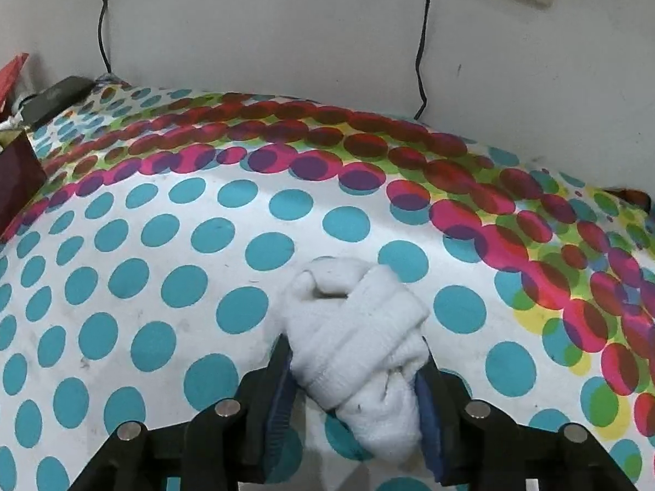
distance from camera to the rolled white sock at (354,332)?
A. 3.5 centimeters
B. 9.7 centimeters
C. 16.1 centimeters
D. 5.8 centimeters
B

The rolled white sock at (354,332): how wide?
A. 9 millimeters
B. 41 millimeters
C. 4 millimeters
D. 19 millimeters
B

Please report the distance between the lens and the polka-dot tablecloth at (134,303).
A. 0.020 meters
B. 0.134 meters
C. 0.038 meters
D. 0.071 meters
B

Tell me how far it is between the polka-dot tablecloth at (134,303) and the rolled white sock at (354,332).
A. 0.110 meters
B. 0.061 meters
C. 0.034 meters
A

